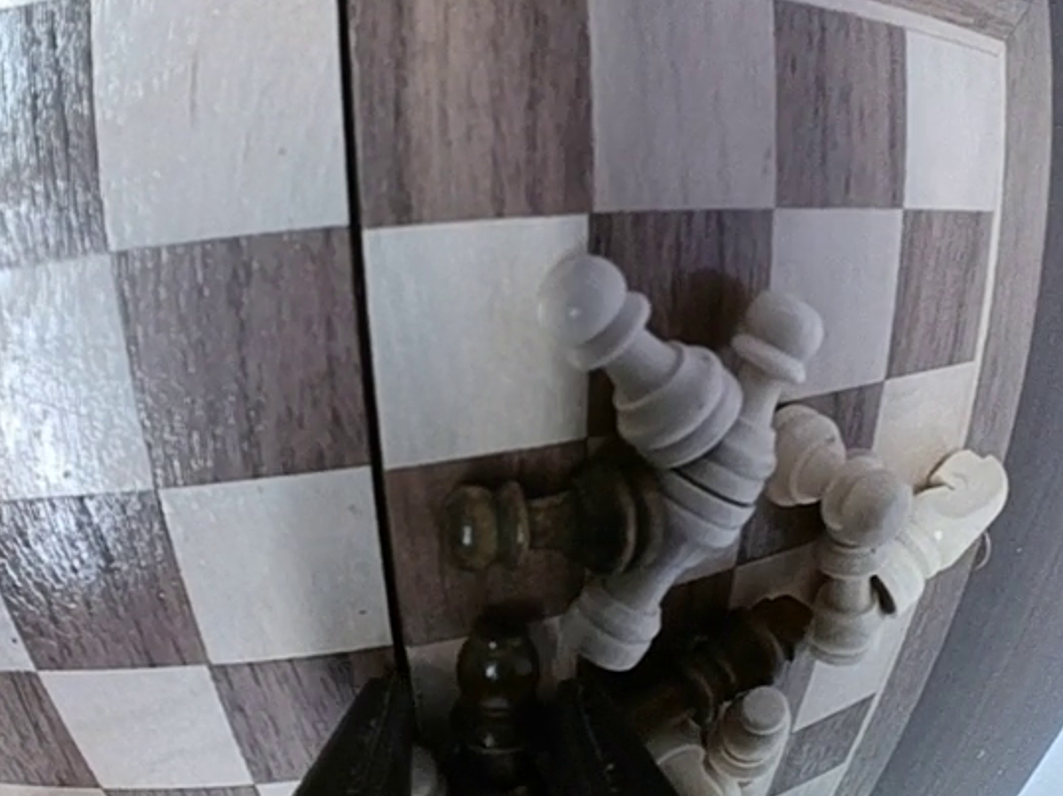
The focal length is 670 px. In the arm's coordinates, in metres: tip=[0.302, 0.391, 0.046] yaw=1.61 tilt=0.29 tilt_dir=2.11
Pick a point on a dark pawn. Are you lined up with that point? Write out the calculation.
Dark pawn: at (490, 765)
Going straight down, the gripper lands at: (483, 712)
Gap right in the picture: about 0.000 m
Gap up in the picture: about -0.007 m
Picture right, in the arm's axes = (cos(yaw), sin(yaw)) = (cos(1.61), sin(1.61)) = (-0.039, 0.999)
Picture up, in the arm's axes = (-sin(yaw), cos(yaw)) = (-0.999, -0.039)
Move = gap right * picture right + gap up * picture up = 0.000 * (-0.039, 0.999) + (-0.007) * (-0.999, -0.039) = (0.007, 0.000) m
Goal = tip + move = (0.302, 0.391) + (0.007, 0.000) = (0.309, 0.391) m
Length of the move = sqrt(0.007^2 + 0.000^2) = 0.007 m
Lined up (within 0.02 m)? 0.007 < 0.02, so yes
